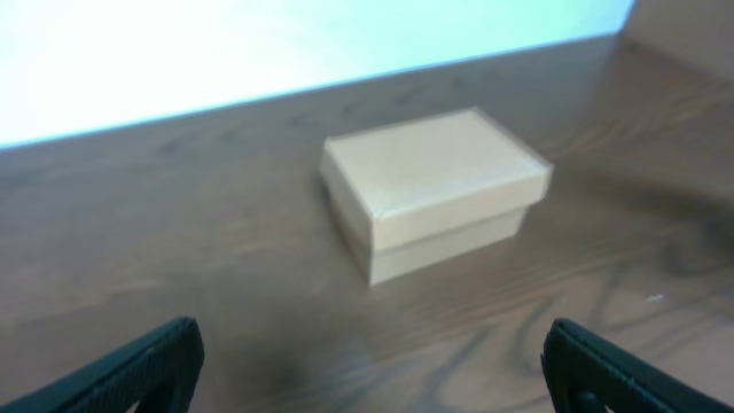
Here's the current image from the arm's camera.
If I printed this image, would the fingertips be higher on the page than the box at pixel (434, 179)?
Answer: No.
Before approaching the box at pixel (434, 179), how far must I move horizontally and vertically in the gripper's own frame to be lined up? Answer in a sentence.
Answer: The in-plane displacement from the gripper axis to the box at pixel (434, 179) amounts to 62 mm to the right and 61 mm down.
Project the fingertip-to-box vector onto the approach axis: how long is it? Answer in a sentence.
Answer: The approach depth from the fingertips to the box is about 261 mm.
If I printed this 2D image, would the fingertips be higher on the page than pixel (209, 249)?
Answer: No.
